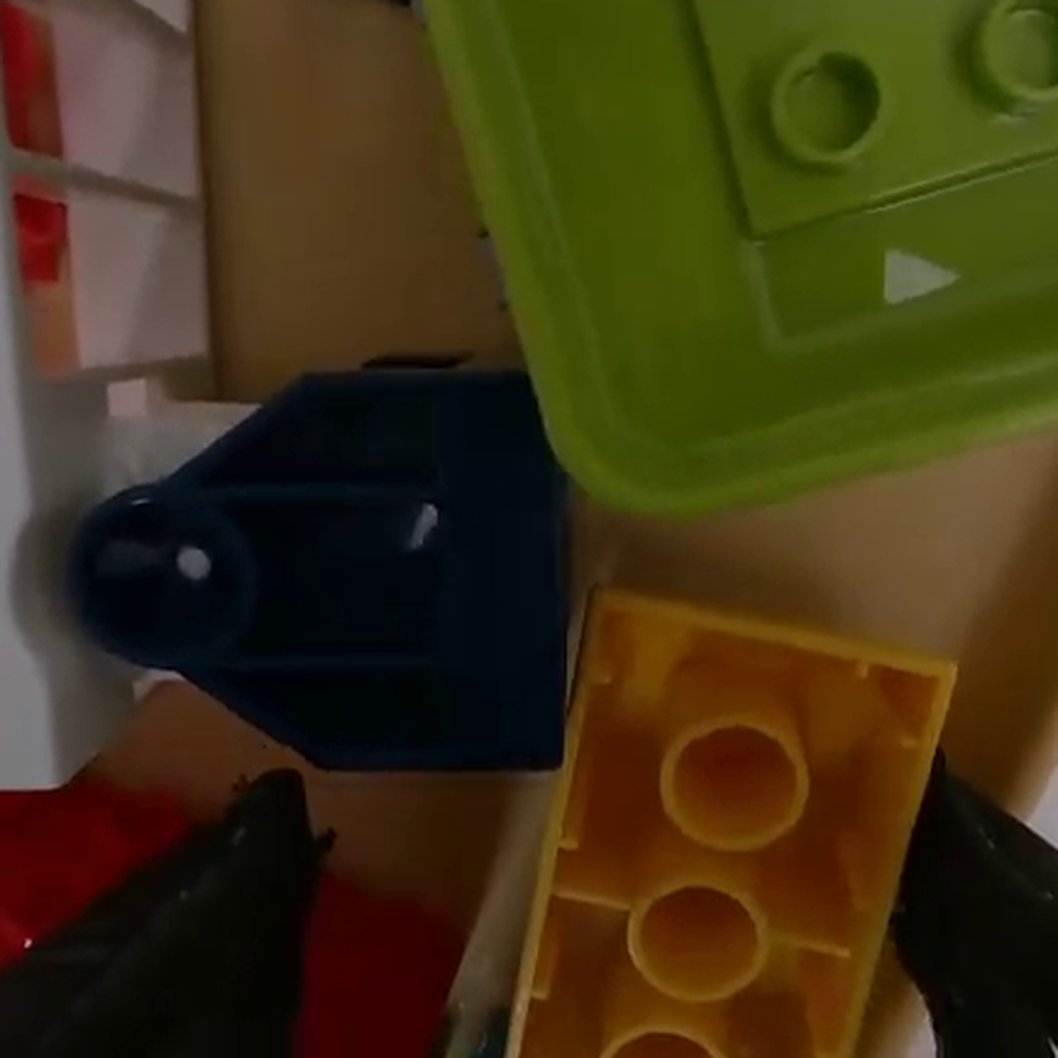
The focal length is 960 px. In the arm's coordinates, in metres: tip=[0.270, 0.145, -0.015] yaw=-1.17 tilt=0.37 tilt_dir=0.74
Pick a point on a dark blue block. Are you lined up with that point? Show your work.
Dark blue block: at (348, 570)
Where the gripper would land: (604, 826)
Error right in the image ≈ -0.018 m
Error up in the image ≈ 0.029 m
Image right, in the arm's axes = (cos(yaw), sin(yaw)) = (cos(-1.17), sin(-1.17)) = (0.390, -0.921)
Image up, in the arm's axes = (-sin(yaw), cos(yaw)) = (0.921, 0.390)
Move = error right * image right + error up * image up = -0.018 * (0.390, -0.921) + 0.029 * (0.921, 0.390) = (0.020, 0.028) m
Target = tip + move = (0.270, 0.145) + (0.020, 0.028) = (0.290, 0.173) m
Length of the move = sqrt(0.020^2 + 0.028^2) = 0.034 m
Lined up (within 0.02 m)? 0.034 >= 0.02, so no
